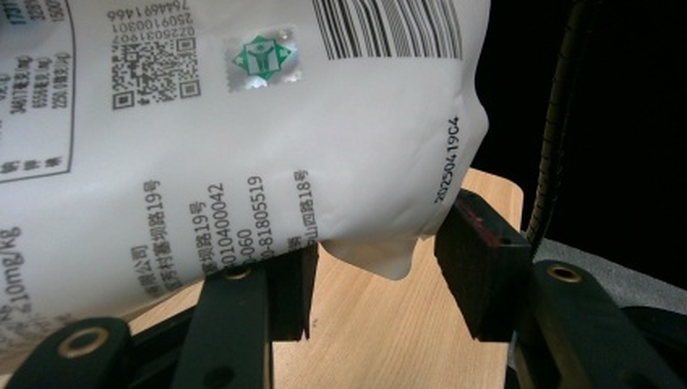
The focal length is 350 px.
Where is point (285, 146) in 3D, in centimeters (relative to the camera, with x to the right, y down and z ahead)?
(-1.0, -0.8, 6.2)

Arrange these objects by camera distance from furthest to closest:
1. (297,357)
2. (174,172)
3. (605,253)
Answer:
(605,253)
(297,357)
(174,172)

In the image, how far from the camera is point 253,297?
60 mm

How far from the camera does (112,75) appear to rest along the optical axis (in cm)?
6.2

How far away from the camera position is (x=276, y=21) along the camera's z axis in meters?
0.065

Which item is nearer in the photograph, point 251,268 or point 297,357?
point 251,268

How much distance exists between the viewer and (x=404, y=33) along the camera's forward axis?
0.067 m

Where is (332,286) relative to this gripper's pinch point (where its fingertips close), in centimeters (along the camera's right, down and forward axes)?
(-1.7, 5.2, 11.7)

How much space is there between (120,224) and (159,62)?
0.097ft

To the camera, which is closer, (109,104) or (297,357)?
(109,104)

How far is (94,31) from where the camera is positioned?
0.064 m

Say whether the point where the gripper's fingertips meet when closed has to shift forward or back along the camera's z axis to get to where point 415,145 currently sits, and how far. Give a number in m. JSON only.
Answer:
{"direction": "back", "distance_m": 0.046}

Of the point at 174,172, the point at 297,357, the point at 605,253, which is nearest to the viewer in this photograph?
the point at 174,172

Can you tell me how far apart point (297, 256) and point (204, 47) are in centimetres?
4.3

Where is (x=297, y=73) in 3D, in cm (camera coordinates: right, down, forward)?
(-0.8, -2.2, 6.4)

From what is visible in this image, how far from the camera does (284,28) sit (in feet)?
0.212

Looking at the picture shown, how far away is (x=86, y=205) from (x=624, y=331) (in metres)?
0.086

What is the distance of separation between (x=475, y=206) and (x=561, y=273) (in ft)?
0.079

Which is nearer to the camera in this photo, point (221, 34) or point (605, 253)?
point (221, 34)

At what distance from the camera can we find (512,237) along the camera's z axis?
0.234 feet

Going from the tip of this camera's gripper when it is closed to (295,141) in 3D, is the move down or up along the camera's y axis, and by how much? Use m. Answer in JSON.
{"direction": "up", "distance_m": 0.017}

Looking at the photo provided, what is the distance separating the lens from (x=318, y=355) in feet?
0.621

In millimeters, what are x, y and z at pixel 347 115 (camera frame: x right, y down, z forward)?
(1, -14, 64)

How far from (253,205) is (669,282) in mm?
1409

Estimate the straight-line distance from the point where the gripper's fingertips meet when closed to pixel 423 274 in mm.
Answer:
151

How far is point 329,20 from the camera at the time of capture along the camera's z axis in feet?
0.216

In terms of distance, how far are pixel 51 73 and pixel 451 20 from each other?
7.4cm
